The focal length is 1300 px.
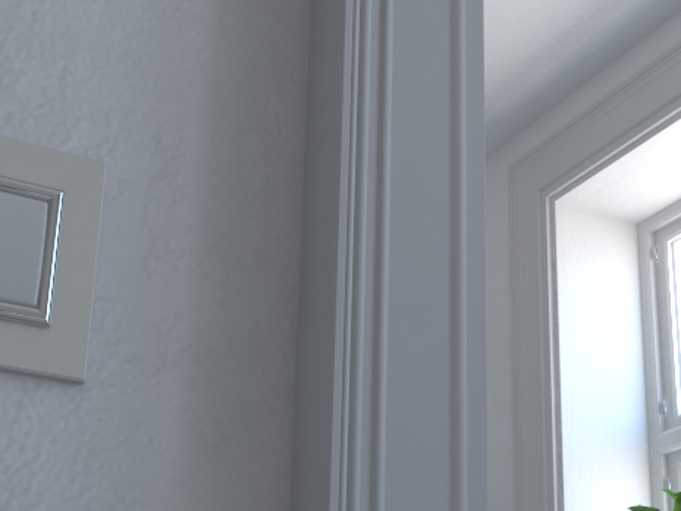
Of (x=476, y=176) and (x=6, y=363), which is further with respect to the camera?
(x=476, y=176)

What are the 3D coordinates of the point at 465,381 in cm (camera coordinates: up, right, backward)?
(-7, 7, -74)

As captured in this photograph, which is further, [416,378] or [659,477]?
[659,477]

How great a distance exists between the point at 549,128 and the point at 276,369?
3073mm

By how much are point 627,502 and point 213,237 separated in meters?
2.83

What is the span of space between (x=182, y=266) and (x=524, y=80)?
9.73ft

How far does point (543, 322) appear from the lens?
3516 millimetres

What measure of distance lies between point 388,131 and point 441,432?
184 mm

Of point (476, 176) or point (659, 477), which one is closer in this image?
point (476, 176)

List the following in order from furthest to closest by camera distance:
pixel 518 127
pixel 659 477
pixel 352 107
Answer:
pixel 518 127 > pixel 659 477 > pixel 352 107

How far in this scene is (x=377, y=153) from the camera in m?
0.77

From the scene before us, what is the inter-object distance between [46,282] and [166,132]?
0.13m

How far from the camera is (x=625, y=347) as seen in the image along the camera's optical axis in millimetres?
3570

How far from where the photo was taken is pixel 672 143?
10.9 feet

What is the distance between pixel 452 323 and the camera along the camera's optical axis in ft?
2.47

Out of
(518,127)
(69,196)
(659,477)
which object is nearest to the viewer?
(69,196)

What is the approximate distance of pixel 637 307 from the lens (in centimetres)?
364

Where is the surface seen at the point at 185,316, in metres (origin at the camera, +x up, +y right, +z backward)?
(-0.03, -0.09, -0.73)

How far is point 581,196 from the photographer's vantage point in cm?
360

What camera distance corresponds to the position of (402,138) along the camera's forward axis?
79cm

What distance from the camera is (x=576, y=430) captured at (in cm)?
339

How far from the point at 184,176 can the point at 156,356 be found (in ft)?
0.37

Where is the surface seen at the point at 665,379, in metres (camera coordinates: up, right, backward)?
(-0.34, 0.90, -3.53)
